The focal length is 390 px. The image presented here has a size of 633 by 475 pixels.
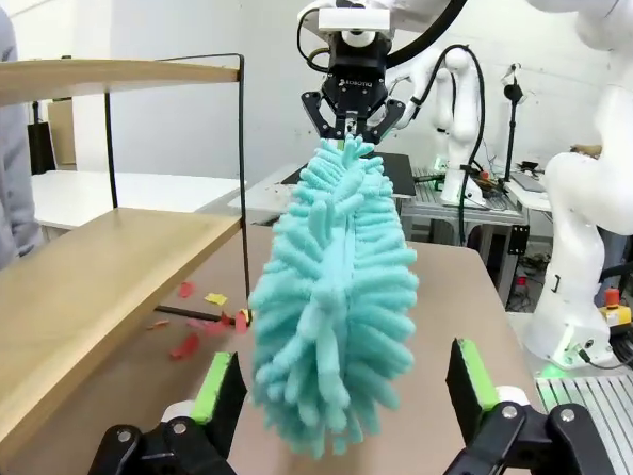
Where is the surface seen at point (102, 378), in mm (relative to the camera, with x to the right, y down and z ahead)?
(-264, 174, 405)

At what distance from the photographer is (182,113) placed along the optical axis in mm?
2260

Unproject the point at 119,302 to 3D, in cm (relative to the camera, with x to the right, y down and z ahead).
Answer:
(-15.6, 5.2, 27.6)

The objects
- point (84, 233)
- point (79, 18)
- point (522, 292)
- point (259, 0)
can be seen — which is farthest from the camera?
point (259, 0)

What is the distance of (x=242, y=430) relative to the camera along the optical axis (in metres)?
0.357

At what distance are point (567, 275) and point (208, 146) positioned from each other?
2.520 metres

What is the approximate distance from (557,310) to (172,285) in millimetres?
660

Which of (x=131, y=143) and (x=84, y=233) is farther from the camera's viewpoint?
(x=131, y=143)

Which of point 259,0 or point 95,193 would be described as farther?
point 259,0

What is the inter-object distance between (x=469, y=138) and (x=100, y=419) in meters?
1.684

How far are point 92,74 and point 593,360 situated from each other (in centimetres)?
88.4

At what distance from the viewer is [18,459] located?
10.24 inches

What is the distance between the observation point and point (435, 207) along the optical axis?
1.669m

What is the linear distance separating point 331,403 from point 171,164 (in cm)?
231.5

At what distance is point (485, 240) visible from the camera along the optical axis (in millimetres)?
1884

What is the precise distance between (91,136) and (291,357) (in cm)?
194.2

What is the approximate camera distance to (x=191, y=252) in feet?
1.214

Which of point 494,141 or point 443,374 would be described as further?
point 494,141

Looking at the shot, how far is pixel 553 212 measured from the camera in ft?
2.087

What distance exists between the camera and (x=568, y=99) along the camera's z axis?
2781 millimetres

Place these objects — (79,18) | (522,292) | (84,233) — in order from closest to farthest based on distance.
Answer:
(84,233) → (79,18) → (522,292)

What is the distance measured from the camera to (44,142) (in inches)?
66.81

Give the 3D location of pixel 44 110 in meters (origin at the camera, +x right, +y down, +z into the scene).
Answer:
(-1.569, -0.736, 1.750)
